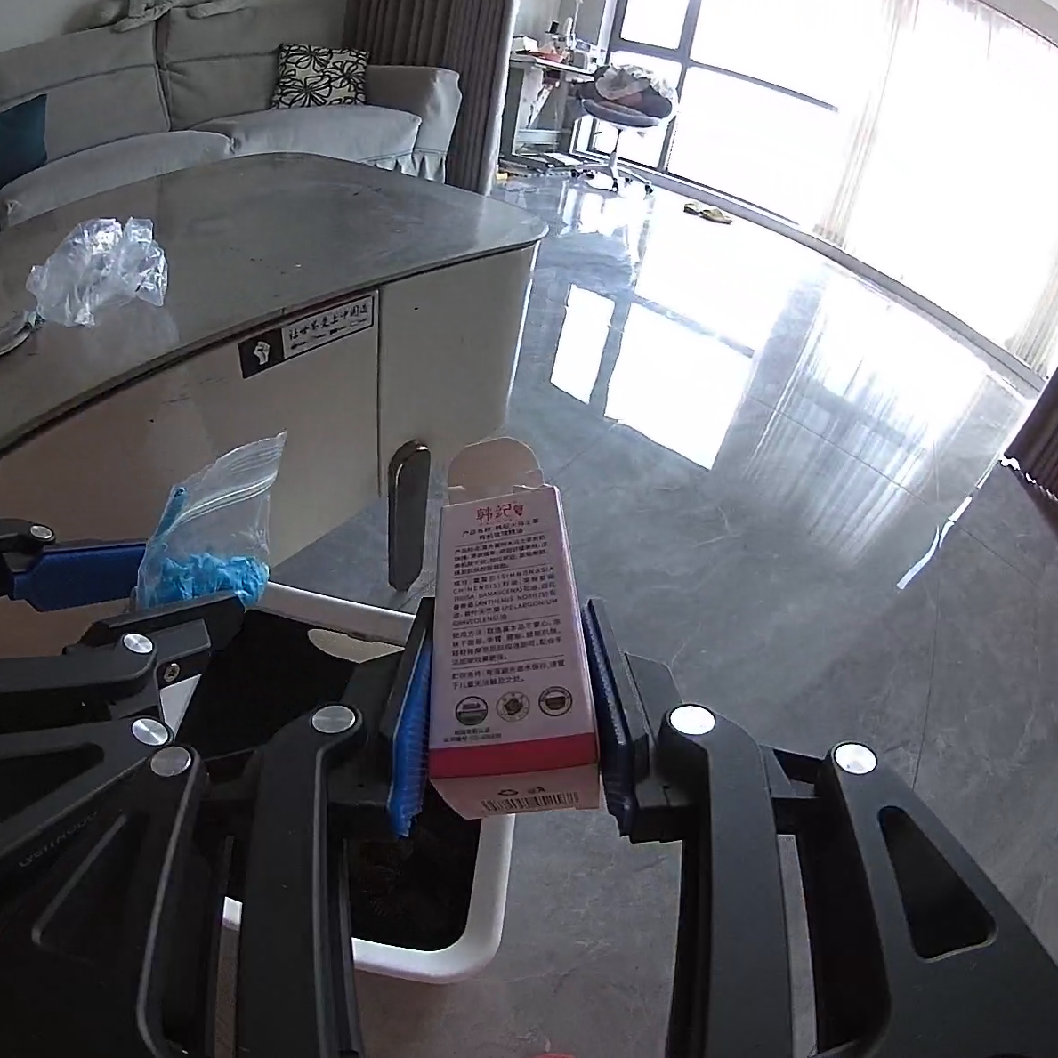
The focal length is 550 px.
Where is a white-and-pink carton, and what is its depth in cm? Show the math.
Location: (512, 658)
Endpoints: (433, 653), (583, 638)
Size in pixels = √((583 − 433)² + (653 − 638)²) = 151 px
Physical size ≈ 2.8 cm
Distance = focal length × physical size / size in pixels = 550 × 2.8 / 151 = 10.2 cm
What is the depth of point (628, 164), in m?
3.360
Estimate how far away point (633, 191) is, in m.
2.932
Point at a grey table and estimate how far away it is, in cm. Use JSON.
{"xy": [302, 231], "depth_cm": 42.6}
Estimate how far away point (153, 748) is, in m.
0.064
